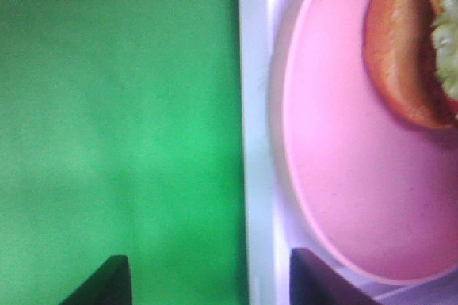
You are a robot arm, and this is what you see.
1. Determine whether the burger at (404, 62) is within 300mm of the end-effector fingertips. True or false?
True.
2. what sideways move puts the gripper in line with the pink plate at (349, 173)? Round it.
8cm to the right.
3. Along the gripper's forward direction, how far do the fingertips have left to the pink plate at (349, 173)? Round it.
11cm.
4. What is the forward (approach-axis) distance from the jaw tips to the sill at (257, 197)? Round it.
10cm.
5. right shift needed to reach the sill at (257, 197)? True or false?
True.
